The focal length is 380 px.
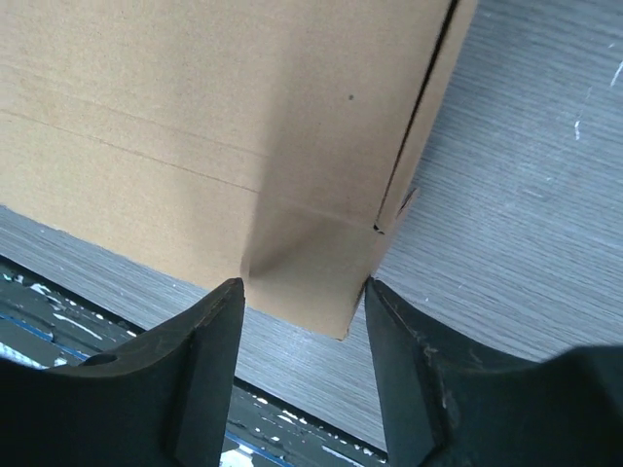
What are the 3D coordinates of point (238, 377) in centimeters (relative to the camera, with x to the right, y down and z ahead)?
(-5.1, 10.7, 29.0)

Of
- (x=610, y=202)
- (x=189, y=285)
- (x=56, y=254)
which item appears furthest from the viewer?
(x=56, y=254)

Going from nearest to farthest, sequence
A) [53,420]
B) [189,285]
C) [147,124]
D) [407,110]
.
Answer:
1. [53,420]
2. [407,110]
3. [147,124]
4. [189,285]

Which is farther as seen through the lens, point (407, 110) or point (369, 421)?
point (369, 421)

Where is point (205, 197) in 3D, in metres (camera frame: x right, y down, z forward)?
(-0.039, -0.016, 0.148)

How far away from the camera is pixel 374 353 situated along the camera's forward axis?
121 mm

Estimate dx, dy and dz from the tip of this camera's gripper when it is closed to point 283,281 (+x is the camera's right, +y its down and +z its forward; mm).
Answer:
(-7, 0, 6)

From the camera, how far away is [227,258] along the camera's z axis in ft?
0.519

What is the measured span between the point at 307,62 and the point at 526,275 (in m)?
0.150

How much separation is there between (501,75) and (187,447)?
6.73 inches

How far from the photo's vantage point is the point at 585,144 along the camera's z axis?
0.157 metres

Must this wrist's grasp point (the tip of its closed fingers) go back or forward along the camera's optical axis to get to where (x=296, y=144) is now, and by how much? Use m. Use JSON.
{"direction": "back", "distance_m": 0.021}

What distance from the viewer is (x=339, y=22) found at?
0.109 metres

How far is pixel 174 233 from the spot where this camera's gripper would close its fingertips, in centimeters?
5.8

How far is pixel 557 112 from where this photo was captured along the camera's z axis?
15.5 centimetres

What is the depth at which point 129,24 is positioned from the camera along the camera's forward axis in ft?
0.416

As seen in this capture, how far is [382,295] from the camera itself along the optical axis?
0.389 ft

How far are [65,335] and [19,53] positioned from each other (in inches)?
10.56

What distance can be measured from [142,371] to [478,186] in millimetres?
164

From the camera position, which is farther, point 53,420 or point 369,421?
point 369,421

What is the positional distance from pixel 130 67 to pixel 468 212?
157 mm

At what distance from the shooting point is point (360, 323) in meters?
0.233

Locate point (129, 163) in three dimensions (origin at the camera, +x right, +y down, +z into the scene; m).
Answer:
(-0.070, -0.030, 0.152)

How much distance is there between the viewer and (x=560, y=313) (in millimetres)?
192

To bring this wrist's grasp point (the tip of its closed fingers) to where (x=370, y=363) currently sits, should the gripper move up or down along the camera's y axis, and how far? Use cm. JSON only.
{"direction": "down", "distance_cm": 6.2}

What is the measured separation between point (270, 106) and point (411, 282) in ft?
0.425
